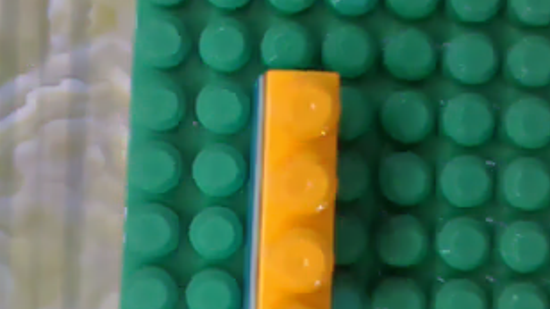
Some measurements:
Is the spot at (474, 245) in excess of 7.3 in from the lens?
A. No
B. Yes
B
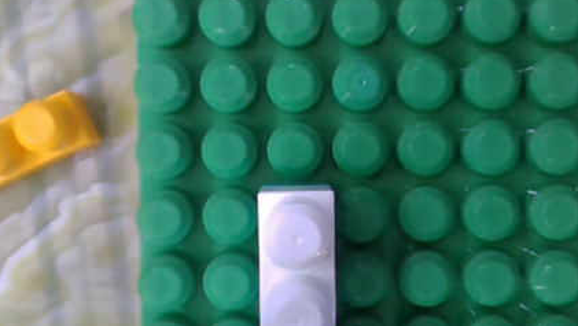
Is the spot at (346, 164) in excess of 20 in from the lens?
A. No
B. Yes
A
